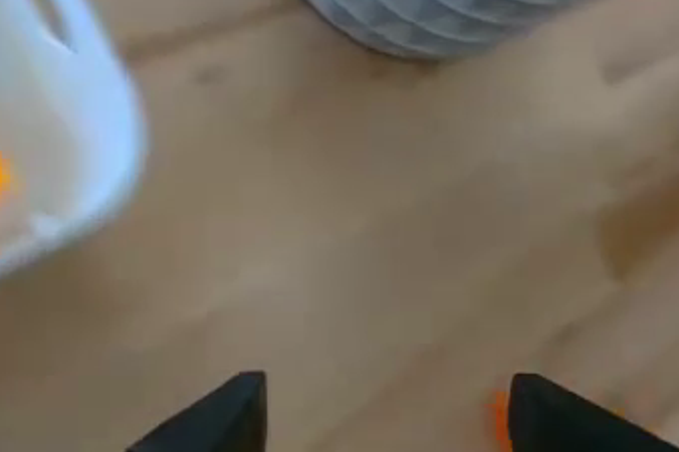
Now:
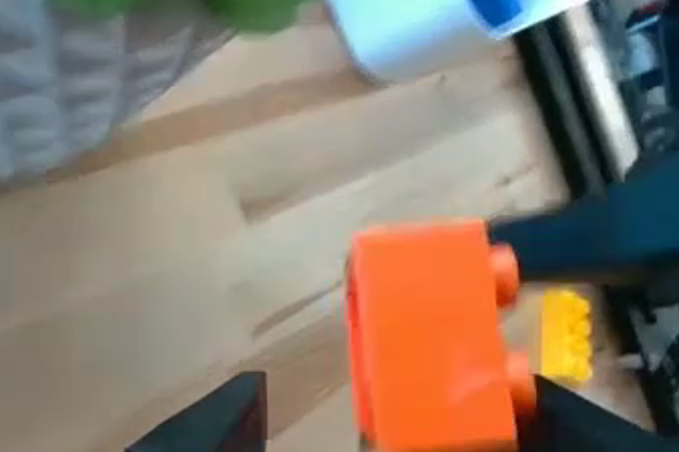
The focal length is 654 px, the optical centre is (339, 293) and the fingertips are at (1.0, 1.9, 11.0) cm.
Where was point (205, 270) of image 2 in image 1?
[578, 131]
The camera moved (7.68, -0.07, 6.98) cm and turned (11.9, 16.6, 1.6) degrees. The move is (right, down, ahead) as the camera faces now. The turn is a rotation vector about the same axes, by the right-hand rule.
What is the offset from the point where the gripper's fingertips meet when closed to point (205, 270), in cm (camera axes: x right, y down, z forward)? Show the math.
Match in image 1: (578, 131)
Lens distortion: small
Without the rotation = (578, 131) rotated by (-11.9, -16.6, -1.6) degrees = (372, 273)
Shift in x = 372 - 205 = 167 px
Pixels from centre = 372 - 339 = 33 px
Depth = (focal length * move right - pixels from centre * move ahead) / shift = (654 * 7.68 - 33 * 6.98) / 167 = (5022.72 - 230.34) / 167 = 4792.38 / 167 = 28.7 cm
Right of the camera = (x - centre x) * depth / focal length = (205 - 339) * 28.7 / 654 = -5.9 cm
Down from the camera = (y - centre y) * depth / focal length = (270 - 293) * 28.7 / 654 = -1.0 cm
Offset = (right, down, depth) - fingertips = (-5.9, -1.0, 28.7) - (1.0, 1.9, 11.0) = (-6.9, -2.9, 17.7) cm
If I closed now, would that point be between the fingertips? no
